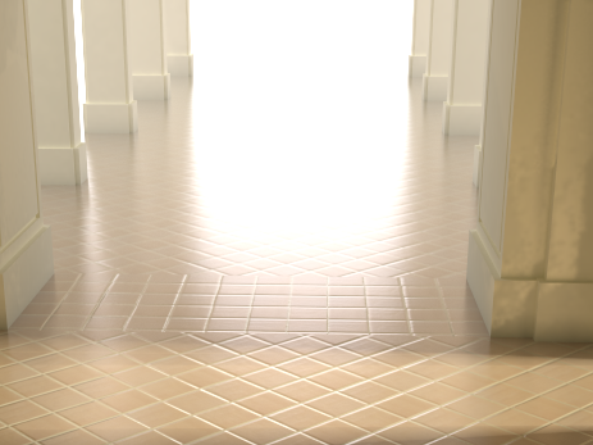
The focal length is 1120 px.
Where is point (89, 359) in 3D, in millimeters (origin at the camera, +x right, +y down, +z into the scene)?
(-1406, 926, 7509)

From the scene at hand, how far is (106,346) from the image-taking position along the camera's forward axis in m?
7.76

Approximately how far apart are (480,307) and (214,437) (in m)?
3.00

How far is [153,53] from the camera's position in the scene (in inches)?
807

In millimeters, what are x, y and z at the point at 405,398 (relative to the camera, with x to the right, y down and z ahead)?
(674, 1085, 6886)

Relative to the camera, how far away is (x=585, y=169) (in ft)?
25.2

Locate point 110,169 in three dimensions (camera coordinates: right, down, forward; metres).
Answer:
(-2.32, -0.64, 14.12)

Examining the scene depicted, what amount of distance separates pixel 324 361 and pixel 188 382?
97 cm

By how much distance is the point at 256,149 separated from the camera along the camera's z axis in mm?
15601

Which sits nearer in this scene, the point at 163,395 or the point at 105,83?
the point at 163,395

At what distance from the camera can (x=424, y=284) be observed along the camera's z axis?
9317 millimetres

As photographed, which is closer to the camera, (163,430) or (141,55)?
(163,430)

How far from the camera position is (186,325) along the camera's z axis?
824 centimetres

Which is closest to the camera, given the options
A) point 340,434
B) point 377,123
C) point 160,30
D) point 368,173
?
point 340,434

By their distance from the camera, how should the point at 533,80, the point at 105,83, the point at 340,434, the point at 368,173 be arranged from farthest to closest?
the point at 105,83 > the point at 368,173 > the point at 533,80 > the point at 340,434

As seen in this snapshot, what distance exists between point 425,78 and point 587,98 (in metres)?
13.0

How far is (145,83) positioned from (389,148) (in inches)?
255

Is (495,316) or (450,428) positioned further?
(495,316)

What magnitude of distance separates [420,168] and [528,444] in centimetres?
826

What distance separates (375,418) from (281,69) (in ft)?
64.4

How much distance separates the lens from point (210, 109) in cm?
1942

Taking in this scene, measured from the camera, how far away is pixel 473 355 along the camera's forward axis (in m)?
7.64

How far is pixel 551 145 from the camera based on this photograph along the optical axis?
305 inches
